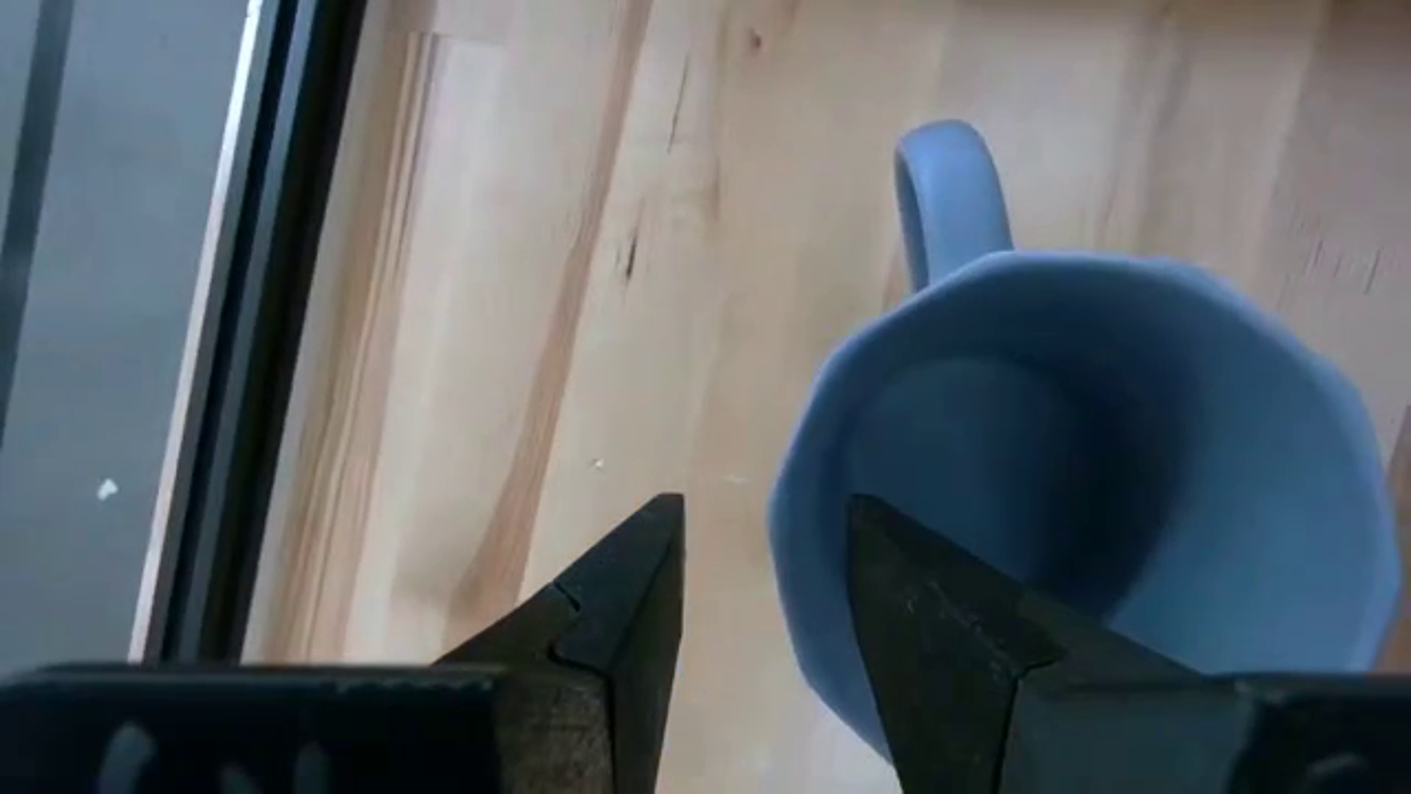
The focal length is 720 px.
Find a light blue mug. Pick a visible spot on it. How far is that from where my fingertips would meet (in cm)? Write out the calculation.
Where the fingertips would meet: at (776, 528), depth ≈ 11.0 cm
Light blue mug: at (1081, 409), depth ≈ 14.2 cm
Forward = object depth - fingertip depth = 14.2 - 11.0 = 3.2 cm
Right of the fingertips ≈ 6.4 cm
Down from the fingertips ≈ -1.8 cm
Total distance = √(forward² + right² + down²) = √(3.2² + 6.4² + (-1.8)²) = 7.4 cm
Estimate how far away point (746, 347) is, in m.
0.21
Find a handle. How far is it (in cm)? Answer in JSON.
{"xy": [949, 177], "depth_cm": 12.3}
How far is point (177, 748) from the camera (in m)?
0.04
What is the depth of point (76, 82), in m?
1.29
